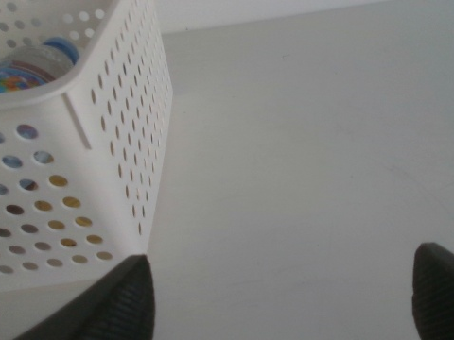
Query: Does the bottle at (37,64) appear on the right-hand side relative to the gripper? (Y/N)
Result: N.
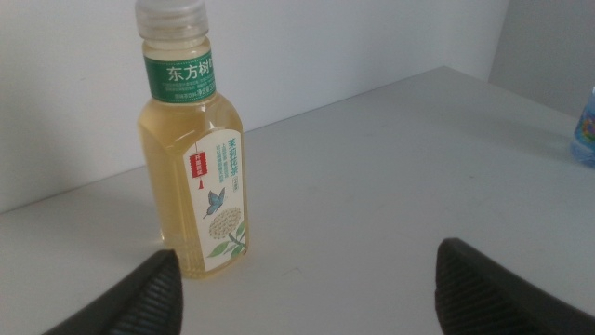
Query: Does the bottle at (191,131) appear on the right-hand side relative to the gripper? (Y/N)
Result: N.
